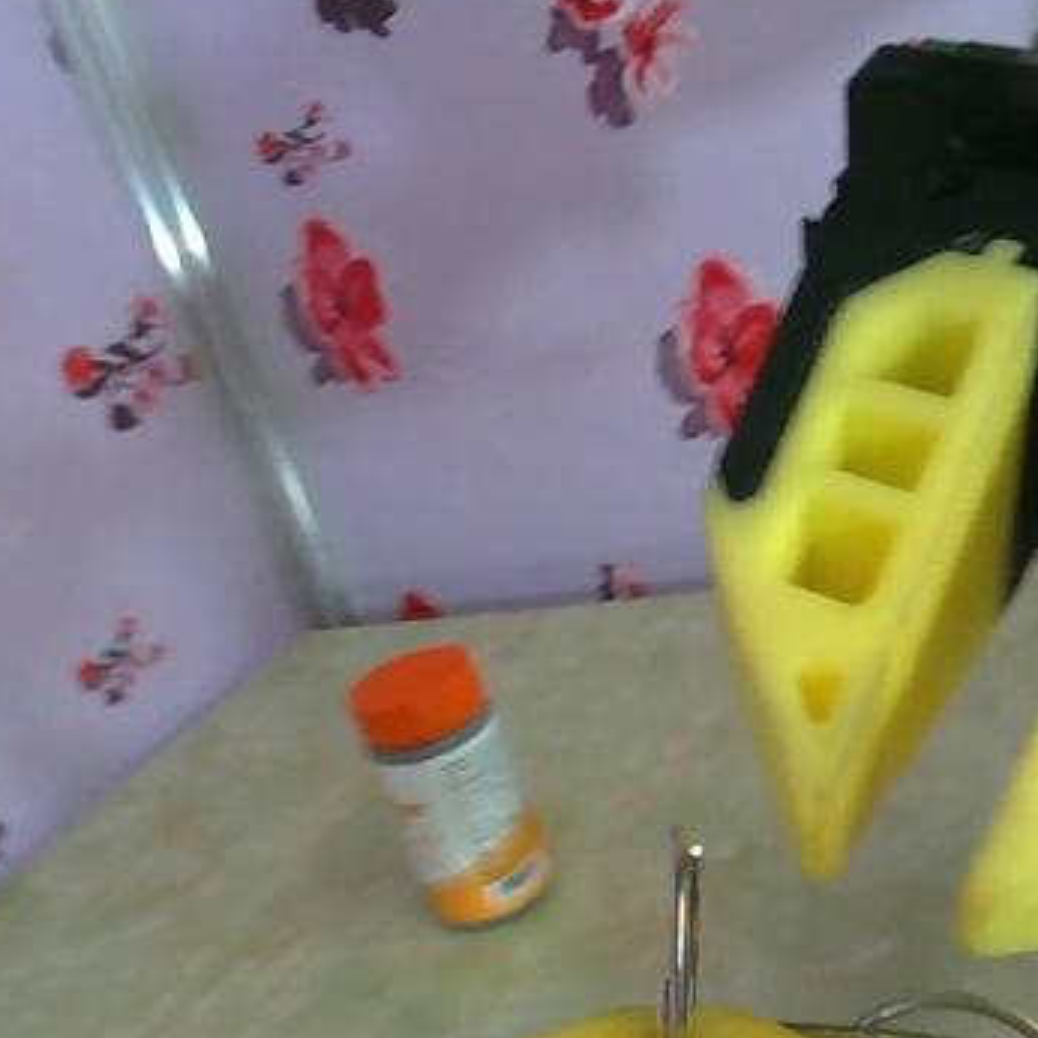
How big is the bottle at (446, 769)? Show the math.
Physical size ≈ 11.3 cm
Endpoints: (402, 654), (502, 915)
Size in the image = sqrt((502 - 402)^2 + (915 - 654)^2) = 280 px
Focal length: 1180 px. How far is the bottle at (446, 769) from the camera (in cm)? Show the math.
Distance = focal length * physical size / size in the image = 1180 * 11.3 / 280 = 47.6 cm
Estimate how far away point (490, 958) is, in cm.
46.9
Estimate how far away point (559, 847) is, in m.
0.528
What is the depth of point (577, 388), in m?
0.777
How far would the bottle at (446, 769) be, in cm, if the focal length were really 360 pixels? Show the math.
Distance = focal length * physical size / size in the image = 360 * 11.3 / 280 = 14.5 cm
